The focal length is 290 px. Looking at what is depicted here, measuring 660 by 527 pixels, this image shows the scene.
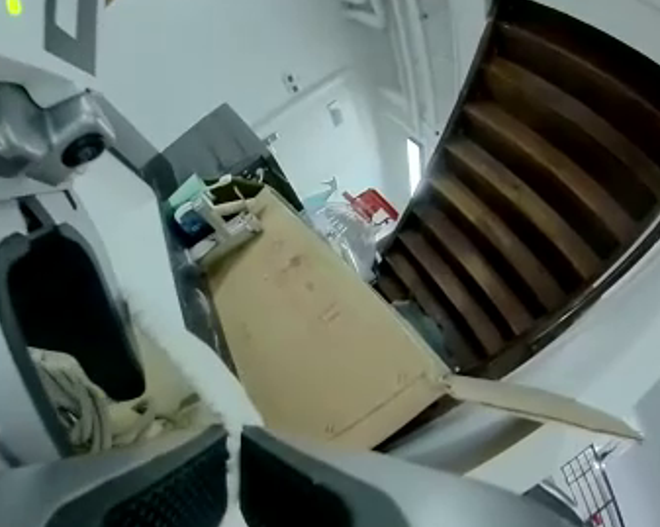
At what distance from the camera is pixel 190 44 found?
6.005ft

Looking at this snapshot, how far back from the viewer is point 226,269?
0.611m

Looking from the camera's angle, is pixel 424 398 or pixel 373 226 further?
pixel 373 226

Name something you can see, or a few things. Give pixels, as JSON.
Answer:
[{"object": "pale cloth", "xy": [224, 400]}]

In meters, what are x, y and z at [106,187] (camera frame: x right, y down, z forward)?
(-0.393, -0.148, 0.426)

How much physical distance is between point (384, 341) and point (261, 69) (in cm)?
269.0

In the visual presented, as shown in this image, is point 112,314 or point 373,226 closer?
point 112,314

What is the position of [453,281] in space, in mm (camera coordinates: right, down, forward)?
(969, 130, 2379)

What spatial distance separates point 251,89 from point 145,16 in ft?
3.542

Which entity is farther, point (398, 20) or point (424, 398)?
point (398, 20)

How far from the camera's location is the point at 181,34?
5.698ft

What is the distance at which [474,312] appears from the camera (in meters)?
2.231

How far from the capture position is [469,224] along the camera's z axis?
84.30 inches

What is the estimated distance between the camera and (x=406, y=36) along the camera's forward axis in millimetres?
2101

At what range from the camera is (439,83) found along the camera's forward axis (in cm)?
244.8

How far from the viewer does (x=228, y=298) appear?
0.576 metres

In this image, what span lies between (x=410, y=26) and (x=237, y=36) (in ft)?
4.361

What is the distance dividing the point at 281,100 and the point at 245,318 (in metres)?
2.700
